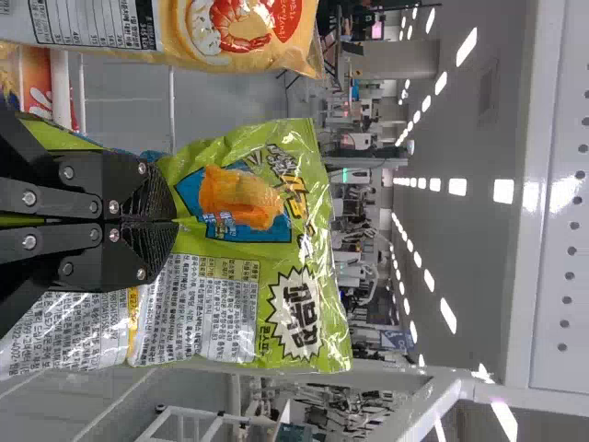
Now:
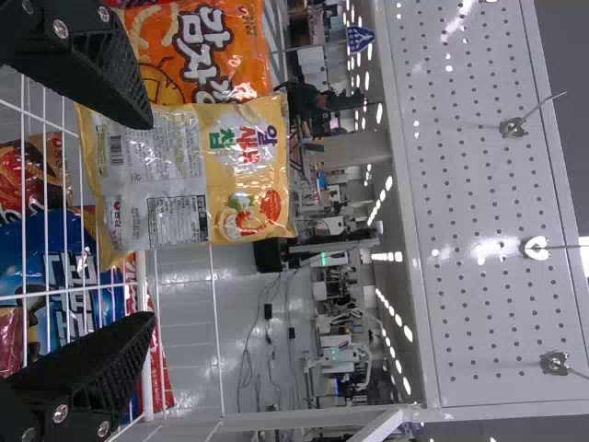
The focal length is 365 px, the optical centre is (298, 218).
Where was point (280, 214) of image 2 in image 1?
[298, 25]
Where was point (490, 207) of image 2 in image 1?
out of view
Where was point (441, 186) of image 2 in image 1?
out of view
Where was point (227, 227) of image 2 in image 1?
[193, 27]
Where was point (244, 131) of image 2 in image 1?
out of view
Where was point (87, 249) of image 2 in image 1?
out of view
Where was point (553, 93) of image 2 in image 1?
out of view
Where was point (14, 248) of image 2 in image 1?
out of view
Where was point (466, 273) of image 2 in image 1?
out of view
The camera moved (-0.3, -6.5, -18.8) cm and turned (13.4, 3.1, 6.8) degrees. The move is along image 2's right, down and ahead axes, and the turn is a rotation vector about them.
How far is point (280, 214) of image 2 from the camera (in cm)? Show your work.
Match in image 1: (298, 25)
Lens distortion: small
With the camera's turn undone = (298, 25) rotated by (-13.4, -3.1, -6.8) degrees = (263, 126)
Shift in y = 126 - 214 = -88 px
Pixels from centre = 126 - 218 = -92 px
Depth = (focal length * move down - pixels from centre * move ahead) / shift = (365 * (-6.5) - (-92) * (-18.8)) / (-88) = (-2372.5 - 1729.6) / (-88) = -4102.1 / (-88) = 46.6 cm
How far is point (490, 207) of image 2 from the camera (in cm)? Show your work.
Match in image 1: out of view, so can't triangulate
Depth by eye ≈ 42.0 cm
